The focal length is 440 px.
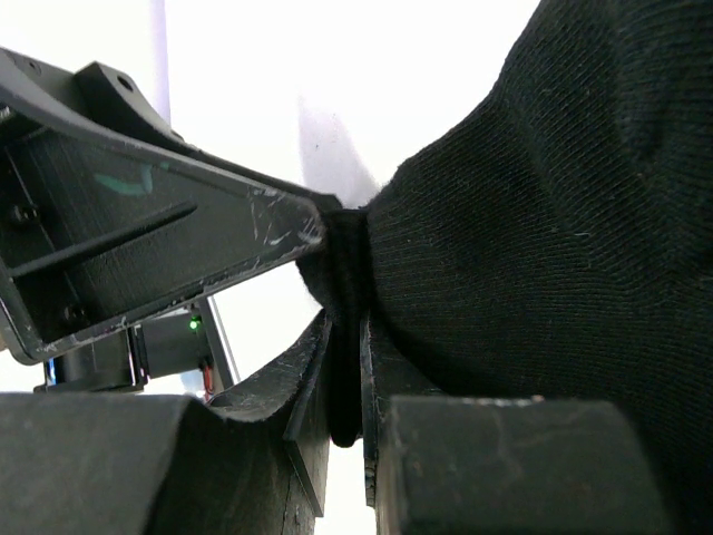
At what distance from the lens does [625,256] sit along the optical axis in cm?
6.5

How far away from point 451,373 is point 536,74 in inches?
2.73

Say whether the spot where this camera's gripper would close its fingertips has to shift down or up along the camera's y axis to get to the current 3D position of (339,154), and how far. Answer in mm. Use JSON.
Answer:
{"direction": "up", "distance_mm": 59}

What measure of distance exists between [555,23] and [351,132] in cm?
8.7

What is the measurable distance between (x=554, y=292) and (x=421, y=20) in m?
0.077

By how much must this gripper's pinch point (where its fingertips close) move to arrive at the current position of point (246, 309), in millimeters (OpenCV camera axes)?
(-82, 14, 173)

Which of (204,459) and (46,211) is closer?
(204,459)

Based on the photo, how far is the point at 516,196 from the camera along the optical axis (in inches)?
3.20

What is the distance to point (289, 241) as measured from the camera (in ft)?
0.395

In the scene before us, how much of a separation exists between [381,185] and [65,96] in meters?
0.127

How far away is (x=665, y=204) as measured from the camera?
0.059m

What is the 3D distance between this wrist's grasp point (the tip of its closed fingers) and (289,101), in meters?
0.106

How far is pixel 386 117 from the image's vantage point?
0.426 ft

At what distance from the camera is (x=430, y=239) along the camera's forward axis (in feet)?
0.336

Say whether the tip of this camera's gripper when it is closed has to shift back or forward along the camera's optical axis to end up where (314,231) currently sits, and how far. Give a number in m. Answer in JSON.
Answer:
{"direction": "back", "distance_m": 0.027}

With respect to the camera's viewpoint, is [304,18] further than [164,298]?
Yes

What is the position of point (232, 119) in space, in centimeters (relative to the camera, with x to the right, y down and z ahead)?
(-8.6, -9.4, 28.1)

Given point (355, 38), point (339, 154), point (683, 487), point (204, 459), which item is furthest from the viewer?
point (339, 154)

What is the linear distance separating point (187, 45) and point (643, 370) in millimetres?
424

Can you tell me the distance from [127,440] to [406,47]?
11.5cm

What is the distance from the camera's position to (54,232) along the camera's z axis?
0.124 meters

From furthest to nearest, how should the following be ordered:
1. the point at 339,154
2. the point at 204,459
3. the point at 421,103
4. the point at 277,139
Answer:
the point at 277,139
the point at 339,154
the point at 421,103
the point at 204,459

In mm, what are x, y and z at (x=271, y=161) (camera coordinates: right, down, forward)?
(-49, -54, 225)

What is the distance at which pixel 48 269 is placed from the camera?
12.0 centimetres

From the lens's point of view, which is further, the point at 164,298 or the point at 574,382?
the point at 164,298

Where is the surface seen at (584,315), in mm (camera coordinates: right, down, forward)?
(37, 9, 73)

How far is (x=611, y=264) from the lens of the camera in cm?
6.7
